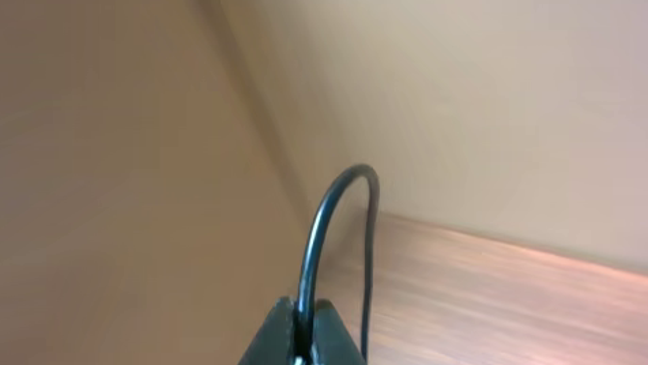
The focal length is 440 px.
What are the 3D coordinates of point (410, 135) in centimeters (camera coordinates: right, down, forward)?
(12.1, -6.7, 62.5)

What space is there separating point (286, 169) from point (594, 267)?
437 mm

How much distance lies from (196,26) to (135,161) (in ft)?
0.526

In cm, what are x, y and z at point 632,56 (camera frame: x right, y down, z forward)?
(28.7, -11.7, 41.3)

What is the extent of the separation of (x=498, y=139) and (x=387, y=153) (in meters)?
0.171

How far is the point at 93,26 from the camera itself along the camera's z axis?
0.385 meters

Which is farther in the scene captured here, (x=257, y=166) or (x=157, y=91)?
(x=257, y=166)

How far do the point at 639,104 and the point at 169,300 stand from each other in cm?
53.3

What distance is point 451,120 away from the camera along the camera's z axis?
570 mm

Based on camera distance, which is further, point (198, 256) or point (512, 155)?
point (512, 155)

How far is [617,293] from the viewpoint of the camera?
573 millimetres

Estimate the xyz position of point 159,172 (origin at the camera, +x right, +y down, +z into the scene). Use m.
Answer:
(-0.174, -0.011, 0.462)

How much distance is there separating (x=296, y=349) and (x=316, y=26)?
543mm

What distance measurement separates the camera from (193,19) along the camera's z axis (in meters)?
0.465

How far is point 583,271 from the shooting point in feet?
1.992

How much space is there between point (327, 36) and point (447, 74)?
162mm

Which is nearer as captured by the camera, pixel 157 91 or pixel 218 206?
pixel 157 91

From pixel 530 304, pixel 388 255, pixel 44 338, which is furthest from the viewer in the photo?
pixel 388 255

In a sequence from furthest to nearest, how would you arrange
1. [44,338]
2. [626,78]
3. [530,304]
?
1. [530,304]
2. [626,78]
3. [44,338]

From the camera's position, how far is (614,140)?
18.89 inches

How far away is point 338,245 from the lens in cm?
75.2

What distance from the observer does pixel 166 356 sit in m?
0.507

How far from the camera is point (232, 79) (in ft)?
1.703
